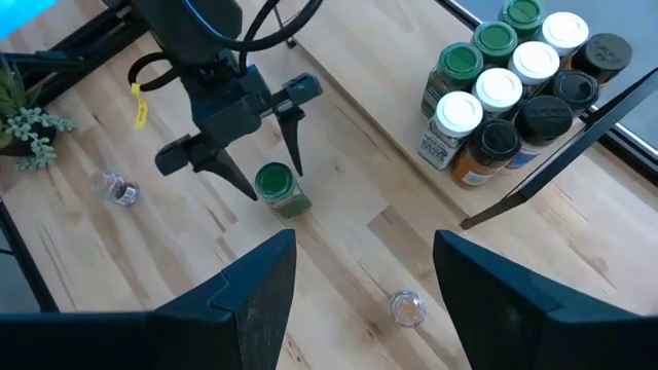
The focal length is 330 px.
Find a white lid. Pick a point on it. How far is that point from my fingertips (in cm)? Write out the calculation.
Where the fingertips would meet: pixel (367, 243), depth ≈ 10.9 cm
White lid: pixel (458, 117), depth ≈ 32.5 cm
Forward = object depth - fingertip depth = 32.5 - 10.9 = 21.6 cm
Right of the fingertips ≈ 10.9 cm
Down from the fingertips ≈ -8.6 cm
Total distance = √(forward² + right² + down²) = √(21.6² + 10.9² + (-8.6)²) = 25.7 cm
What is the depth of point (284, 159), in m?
0.497
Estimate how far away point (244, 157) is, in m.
0.505
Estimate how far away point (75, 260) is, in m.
0.486
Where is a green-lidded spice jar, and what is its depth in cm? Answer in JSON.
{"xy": [453, 75], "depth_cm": 34.0}
